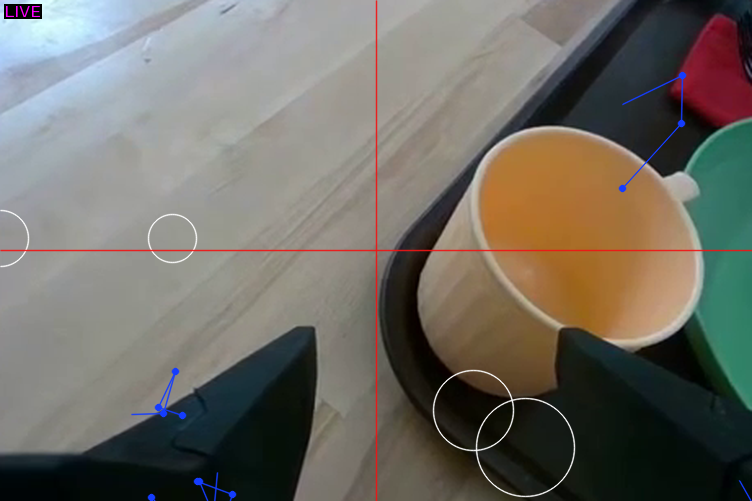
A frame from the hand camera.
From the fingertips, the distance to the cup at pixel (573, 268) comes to 145 millimeters.
